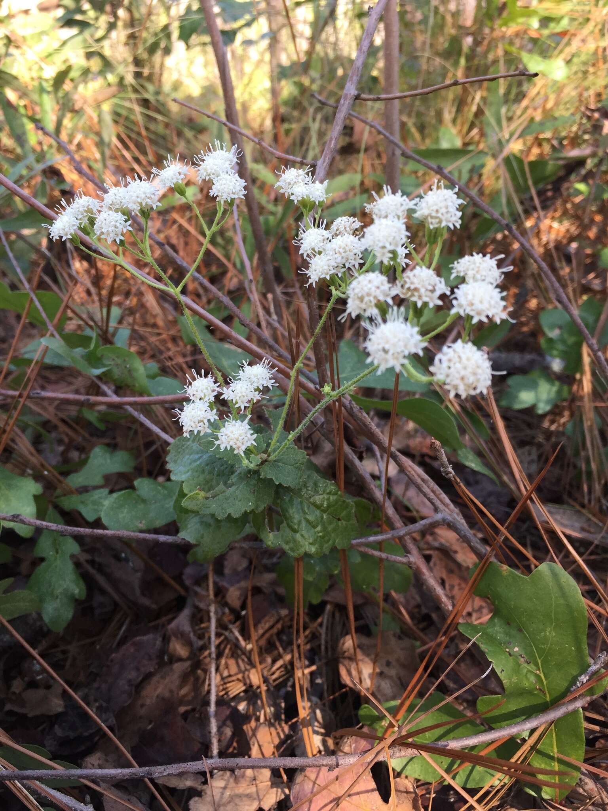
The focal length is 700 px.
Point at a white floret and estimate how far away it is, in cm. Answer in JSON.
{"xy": [392, 341], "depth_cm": 12.0}
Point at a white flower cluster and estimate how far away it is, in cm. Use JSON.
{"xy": [147, 195], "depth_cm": 15.1}
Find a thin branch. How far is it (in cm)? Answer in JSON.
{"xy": [443, 87], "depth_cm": 16.3}
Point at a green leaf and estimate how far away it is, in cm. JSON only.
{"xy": [535, 657], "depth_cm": 16.1}
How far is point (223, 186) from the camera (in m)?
0.15
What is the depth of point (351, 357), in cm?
22.1
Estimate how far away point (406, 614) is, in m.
0.20
